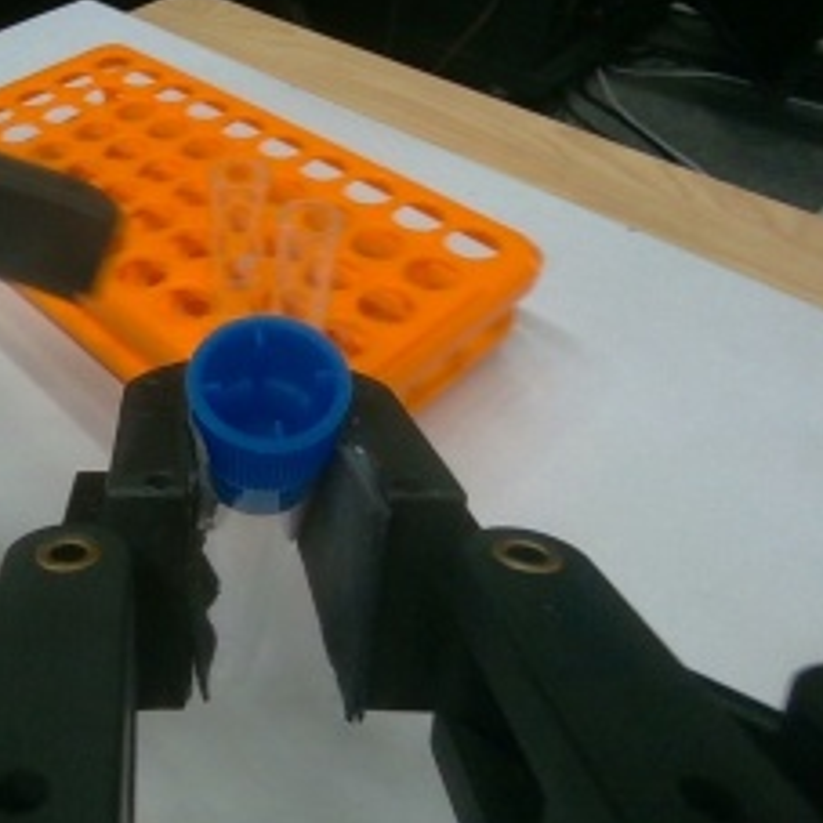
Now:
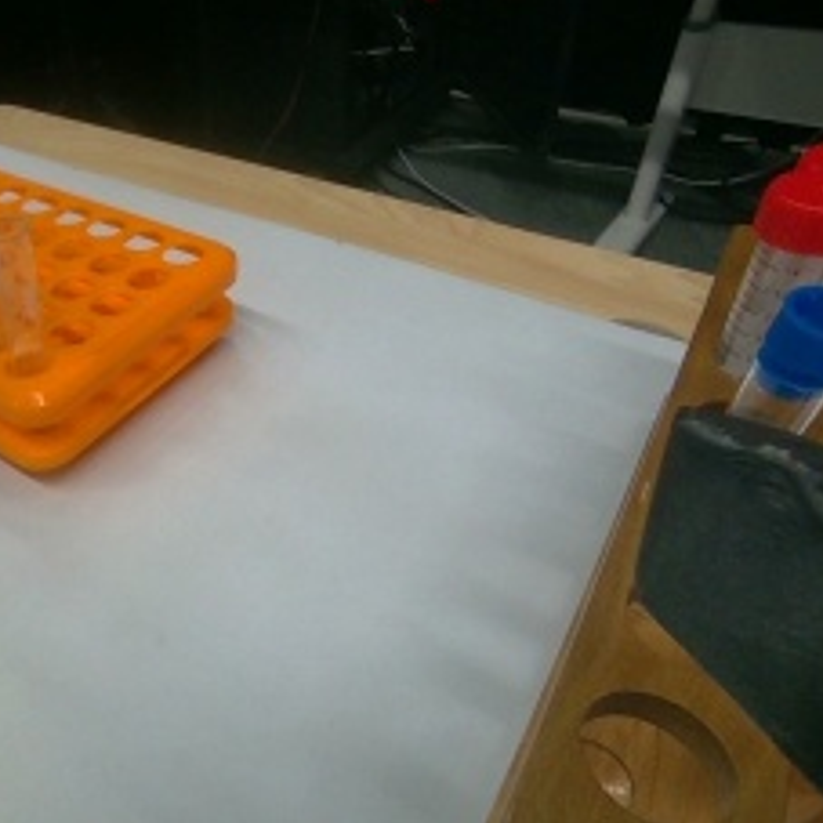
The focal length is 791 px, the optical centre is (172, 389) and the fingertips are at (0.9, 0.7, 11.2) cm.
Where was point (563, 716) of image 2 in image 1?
out of view
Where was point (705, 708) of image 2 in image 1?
out of view
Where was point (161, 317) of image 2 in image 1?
[454, 332]
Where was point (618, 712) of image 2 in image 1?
out of view
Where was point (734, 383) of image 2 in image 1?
out of view
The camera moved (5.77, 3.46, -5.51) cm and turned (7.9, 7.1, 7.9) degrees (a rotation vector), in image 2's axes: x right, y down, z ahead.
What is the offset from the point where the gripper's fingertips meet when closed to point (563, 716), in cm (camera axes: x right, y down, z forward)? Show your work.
Match in image 1: out of view, so can't triangulate
Depth by eye ≈ 13.4 cm
Right of the camera = (x - centre x) × depth / focal length = (563 - 172) × 13.4 / 791 = 6.6 cm
Down from the camera = (y - centre y) × depth / focal length = (716 - 389) × 13.4 / 791 = 5.5 cm
From the fingertips = (right, down, depth) - fingertips = (6.6, 5.5, 13.4) - (0.9, 0.7, 11.2) = (5.7, 4.8, 2.2) cm
Would the fingertips close on that exact spot? no
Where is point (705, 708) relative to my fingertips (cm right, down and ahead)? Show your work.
Match in image 1: out of view, so can't triangulate
Depth by eye ≈ 13.3 cm
Right of the camera = (x - centre x) × depth / focal length = (705 - 172) × 13.3 / 791 = 9.0 cm
Down from the camera = (y - centre y) × depth / focal length = (708 - 389) × 13.3 / 791 = 5.4 cm
From the fingertips = (right, down, depth) - fingertips = (9.0, 5.4, 13.3) - (0.9, 0.7, 11.2) = (8.1, 4.7, 2.1) cm
Would the fingertips close on that exact spot? no
